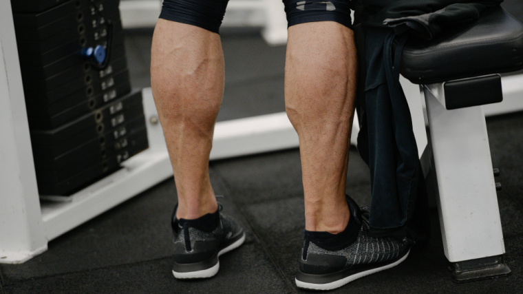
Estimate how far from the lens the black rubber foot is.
The black rubber foot sits about 5.0 feet away.
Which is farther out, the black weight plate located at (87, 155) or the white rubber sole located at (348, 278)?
The black weight plate is the farther one.
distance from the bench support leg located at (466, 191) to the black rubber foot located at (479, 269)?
approx 0.5 feet
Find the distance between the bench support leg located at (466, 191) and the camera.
Maybe 4.9 feet.
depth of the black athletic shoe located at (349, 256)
It's roughly 5.1 feet from the lens.
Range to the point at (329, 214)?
5.0 feet or so.
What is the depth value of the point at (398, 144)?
Roughly 4.8 feet from the viewpoint.
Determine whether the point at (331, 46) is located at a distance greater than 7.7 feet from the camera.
no
